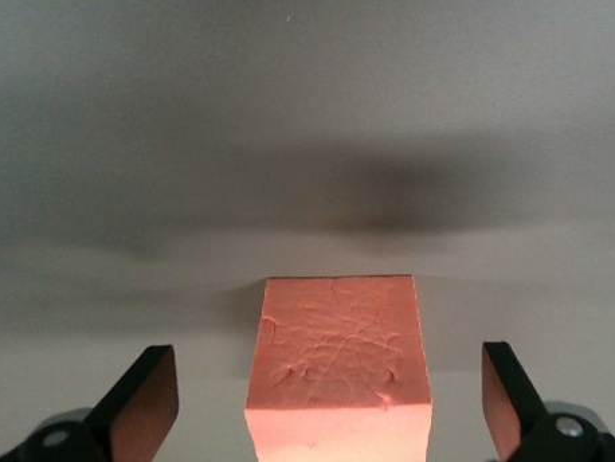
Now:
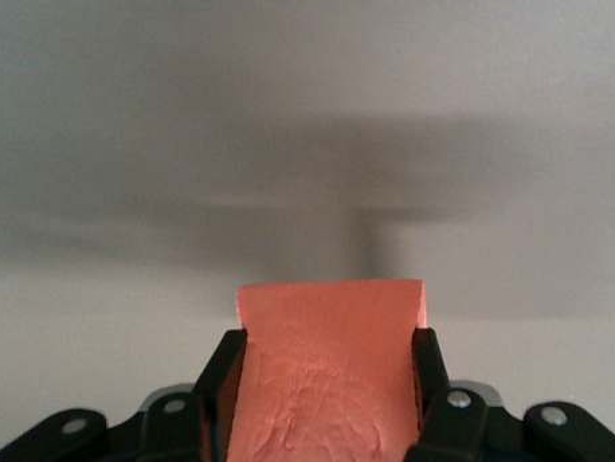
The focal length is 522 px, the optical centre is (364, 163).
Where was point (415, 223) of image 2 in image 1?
[379, 254]
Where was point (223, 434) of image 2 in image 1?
on the gripper
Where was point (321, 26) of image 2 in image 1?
[276, 72]
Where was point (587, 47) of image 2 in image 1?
[521, 82]
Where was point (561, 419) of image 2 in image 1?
on the gripper
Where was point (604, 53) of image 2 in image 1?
[537, 86]
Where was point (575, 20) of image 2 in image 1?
[506, 58]
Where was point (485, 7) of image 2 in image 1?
[423, 49]
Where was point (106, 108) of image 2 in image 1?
[81, 156]
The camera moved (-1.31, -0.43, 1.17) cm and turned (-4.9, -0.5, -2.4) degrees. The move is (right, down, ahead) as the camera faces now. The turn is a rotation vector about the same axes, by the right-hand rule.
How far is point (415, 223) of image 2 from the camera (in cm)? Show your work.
In image 1: (379, 254)
Lens distortion: small
Corrected for the turn = (379, 254) rotated by (4.9, 0.5, 2.4) degrees = (381, 209)
Parallax in x = 381 - 415 = -34 px
Pixels from centre = 381 - 364 = 17 px
Depth = (focal length * move right - pixels from centre * move ahead) / parallax = (522 * (-1.31) - 17 * 1.17) / (-34) = (-683.82 - 19.89) / (-34) = -703.71 / (-34) = 20.7 cm
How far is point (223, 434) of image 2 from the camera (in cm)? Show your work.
In image 1: it moves with the camera, so can't triangulate
Estimated depth ~ 12.7 cm
